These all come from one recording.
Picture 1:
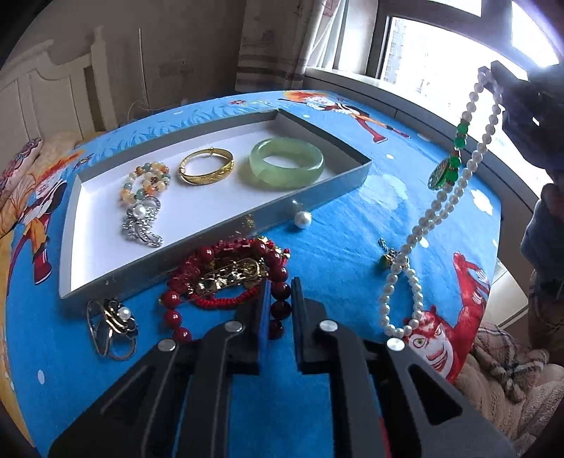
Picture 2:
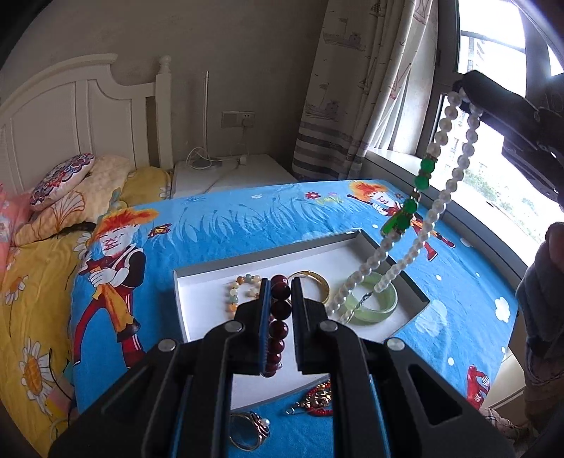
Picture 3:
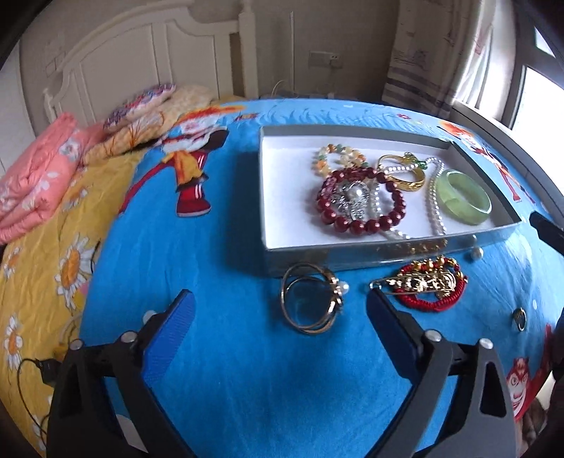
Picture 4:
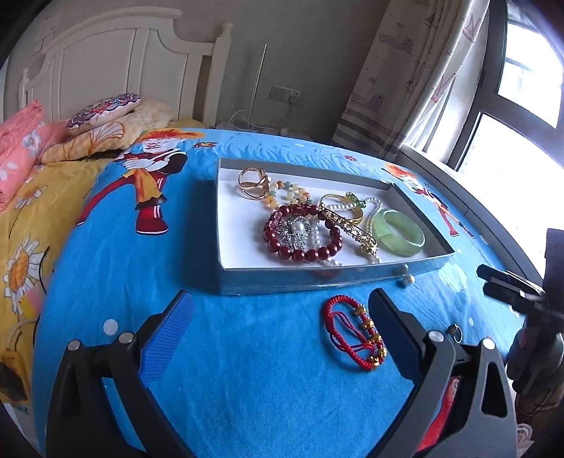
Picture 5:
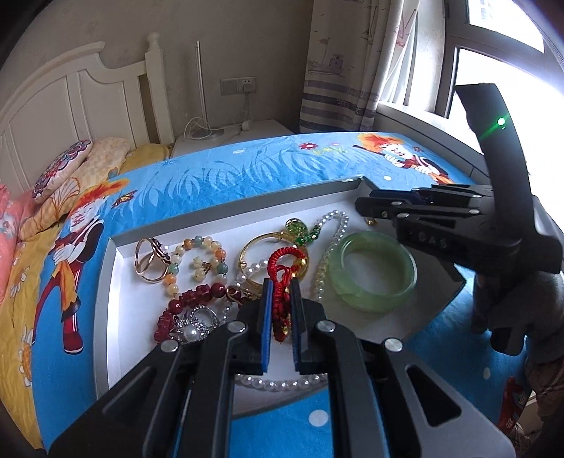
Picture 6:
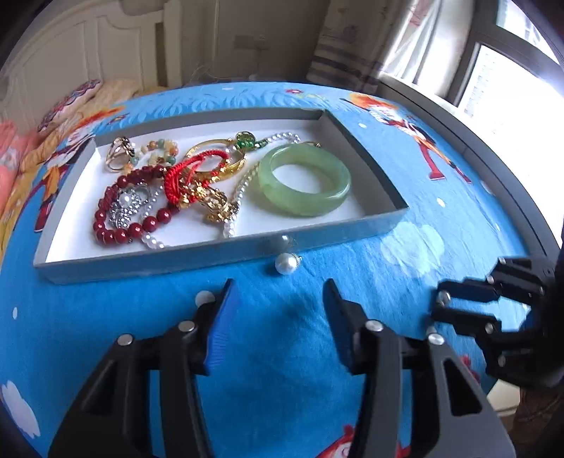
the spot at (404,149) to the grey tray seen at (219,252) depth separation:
156 millimeters
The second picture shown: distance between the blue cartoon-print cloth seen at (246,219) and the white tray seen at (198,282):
165 millimeters
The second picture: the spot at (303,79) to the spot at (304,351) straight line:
1261 millimeters
